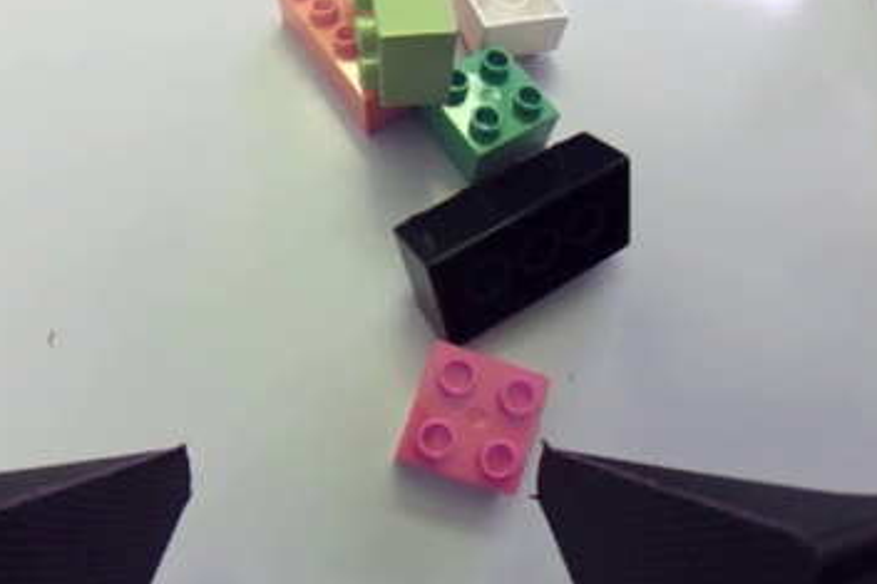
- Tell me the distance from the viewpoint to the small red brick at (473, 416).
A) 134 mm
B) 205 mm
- A
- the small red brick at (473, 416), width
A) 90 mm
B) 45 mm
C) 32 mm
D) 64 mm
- C
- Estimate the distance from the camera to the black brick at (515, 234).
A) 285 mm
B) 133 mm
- B
